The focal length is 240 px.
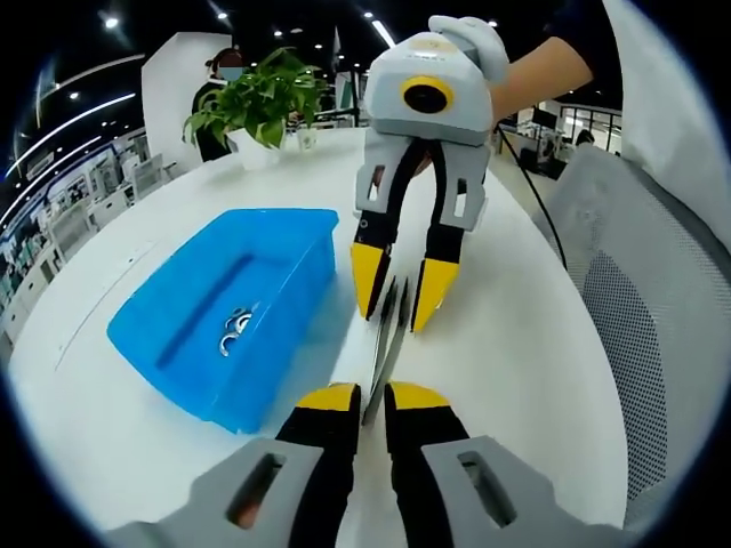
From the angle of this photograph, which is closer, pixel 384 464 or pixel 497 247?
pixel 384 464

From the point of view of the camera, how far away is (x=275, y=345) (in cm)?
12.1

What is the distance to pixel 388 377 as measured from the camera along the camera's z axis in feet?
0.431

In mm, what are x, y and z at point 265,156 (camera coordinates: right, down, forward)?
(-288, -327, 563)

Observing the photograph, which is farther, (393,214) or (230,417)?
(393,214)

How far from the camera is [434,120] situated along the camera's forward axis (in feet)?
0.371

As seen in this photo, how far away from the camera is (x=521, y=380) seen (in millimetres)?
120

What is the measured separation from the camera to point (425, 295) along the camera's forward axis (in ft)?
0.461

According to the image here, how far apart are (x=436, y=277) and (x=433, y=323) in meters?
0.041

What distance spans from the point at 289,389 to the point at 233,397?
46 millimetres

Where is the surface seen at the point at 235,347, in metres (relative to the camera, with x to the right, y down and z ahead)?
(-0.057, 0.031, 0.087)

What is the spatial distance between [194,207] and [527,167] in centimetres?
558.4

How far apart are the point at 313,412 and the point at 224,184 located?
608mm

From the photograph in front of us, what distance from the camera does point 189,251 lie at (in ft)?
0.522

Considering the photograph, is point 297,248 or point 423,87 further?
point 297,248

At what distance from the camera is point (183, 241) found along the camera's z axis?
0.272 metres

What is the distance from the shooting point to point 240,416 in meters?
0.087

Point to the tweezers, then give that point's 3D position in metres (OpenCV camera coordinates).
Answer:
(387, 336), at (0.012, 0.040, 0.156)
